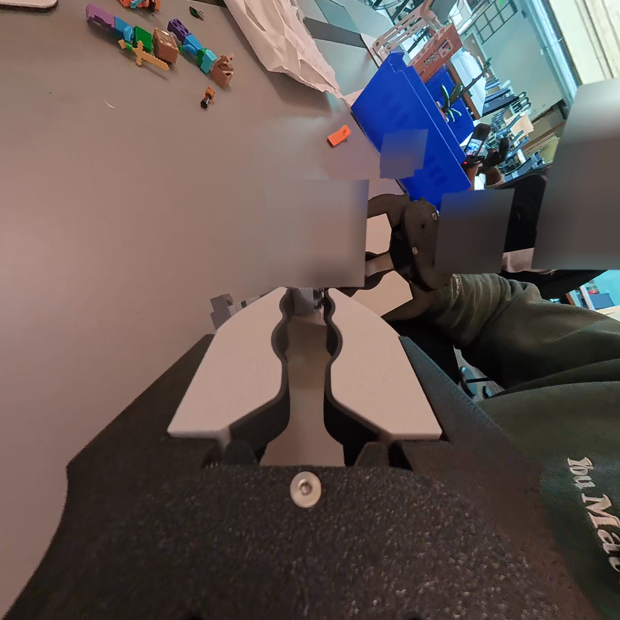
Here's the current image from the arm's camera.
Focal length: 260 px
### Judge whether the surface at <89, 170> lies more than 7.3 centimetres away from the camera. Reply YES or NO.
YES

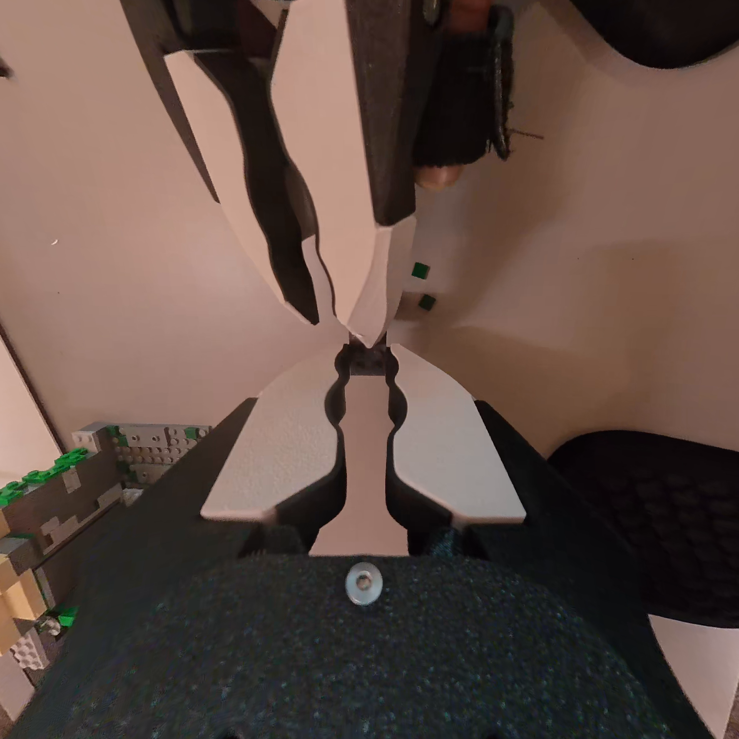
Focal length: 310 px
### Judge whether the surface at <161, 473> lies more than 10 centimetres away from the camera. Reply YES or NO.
YES

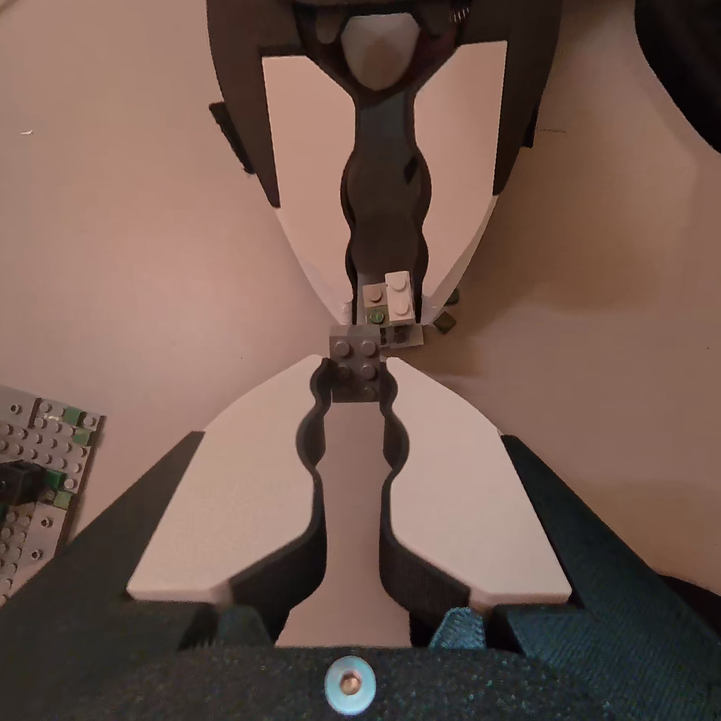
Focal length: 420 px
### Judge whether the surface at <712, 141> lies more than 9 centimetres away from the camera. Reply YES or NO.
YES

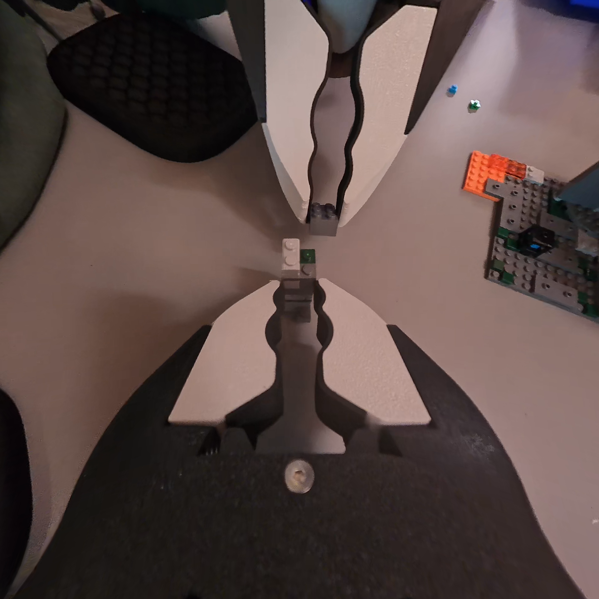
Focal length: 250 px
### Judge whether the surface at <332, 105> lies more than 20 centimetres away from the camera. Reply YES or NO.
YES

